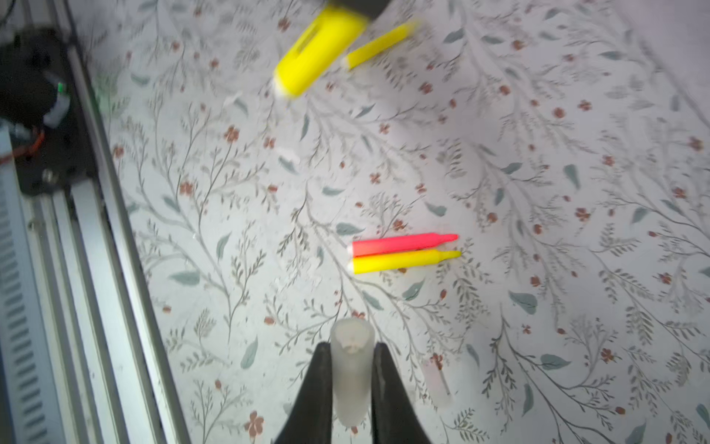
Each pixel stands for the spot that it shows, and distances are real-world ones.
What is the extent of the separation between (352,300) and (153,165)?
26.9cm

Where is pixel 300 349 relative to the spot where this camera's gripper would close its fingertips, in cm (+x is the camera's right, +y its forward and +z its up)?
(-5.2, 15.6, -7.6)

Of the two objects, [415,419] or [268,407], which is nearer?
[415,419]

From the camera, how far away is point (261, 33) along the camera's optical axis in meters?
0.332

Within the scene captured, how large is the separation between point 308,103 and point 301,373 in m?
0.286

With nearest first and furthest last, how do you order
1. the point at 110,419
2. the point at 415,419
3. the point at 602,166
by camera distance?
the point at 415,419 < the point at 110,419 < the point at 602,166

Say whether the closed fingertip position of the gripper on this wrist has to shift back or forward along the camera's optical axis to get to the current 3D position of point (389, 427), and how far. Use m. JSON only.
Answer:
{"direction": "back", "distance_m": 0.037}

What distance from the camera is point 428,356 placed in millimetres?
253

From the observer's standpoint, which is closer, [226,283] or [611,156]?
[226,283]

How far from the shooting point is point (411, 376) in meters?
0.248

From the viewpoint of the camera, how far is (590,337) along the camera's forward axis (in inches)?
10.39

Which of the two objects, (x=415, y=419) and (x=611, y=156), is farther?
(x=611, y=156)

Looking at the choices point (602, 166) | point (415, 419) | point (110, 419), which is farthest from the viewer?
point (602, 166)

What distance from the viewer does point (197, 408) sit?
235mm

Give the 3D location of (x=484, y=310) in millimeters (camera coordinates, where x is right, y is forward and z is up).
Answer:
(141, 265, -95)

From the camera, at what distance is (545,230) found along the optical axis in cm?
28.8

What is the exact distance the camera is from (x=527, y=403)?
248 mm

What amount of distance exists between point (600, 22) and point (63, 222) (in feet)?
2.397

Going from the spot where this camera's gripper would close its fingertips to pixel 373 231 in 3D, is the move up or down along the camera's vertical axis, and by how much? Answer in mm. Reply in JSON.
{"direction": "up", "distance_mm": 34}

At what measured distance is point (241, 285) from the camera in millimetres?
261

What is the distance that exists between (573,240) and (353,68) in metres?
0.331

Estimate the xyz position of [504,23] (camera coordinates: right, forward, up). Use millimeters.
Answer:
(217, 352, 256)

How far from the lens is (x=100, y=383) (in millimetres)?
236

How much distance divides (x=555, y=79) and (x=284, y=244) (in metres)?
0.408

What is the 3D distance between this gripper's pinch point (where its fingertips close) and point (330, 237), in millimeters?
185

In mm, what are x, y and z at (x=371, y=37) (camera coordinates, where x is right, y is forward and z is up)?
(26, 337, 226)

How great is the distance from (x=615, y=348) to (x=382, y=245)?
26.8cm
